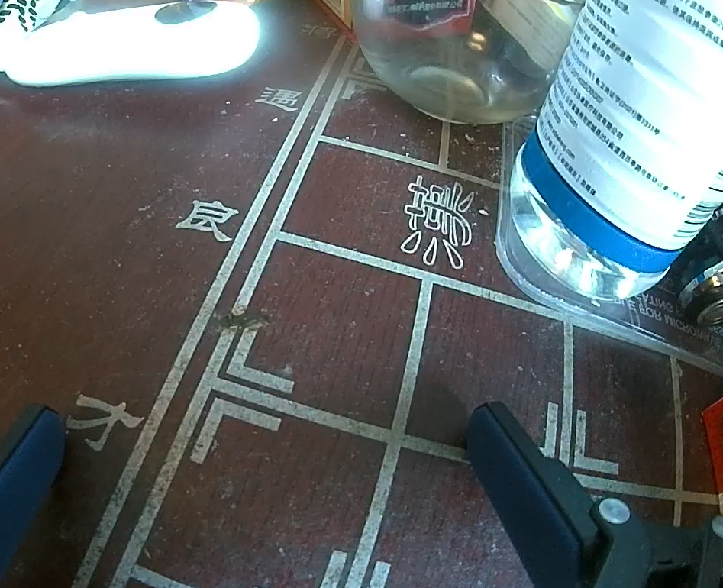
Along the camera's viewing axis, the spot at pixel (181, 536) is 8.8 cm out.
Looking at the spot at pixel (159, 298) and the spot at pixel (632, 535), the one further back is the spot at pixel (159, 298).
Of the spot at pixel (537, 403) and the spot at pixel (46, 394), the camera is farther from the spot at pixel (537, 403).
The direct distance between the spot at pixel (159, 298) and the spot at pixel (33, 250) works out to 4.8 cm.
The range from the camera to the spot at pixel (463, 507) is 10.3 cm.
A string stretched from the spot at pixel (181, 536) to the spot at pixel (46, 394) would measure 5.0 cm.
The distance separating the spot at pixel (537, 403) and the spot at pixel (632, 535) is roughly 6.2 cm.
In camera coordinates, the spot at pixel (33, 250) has a depth of 12.0 cm.
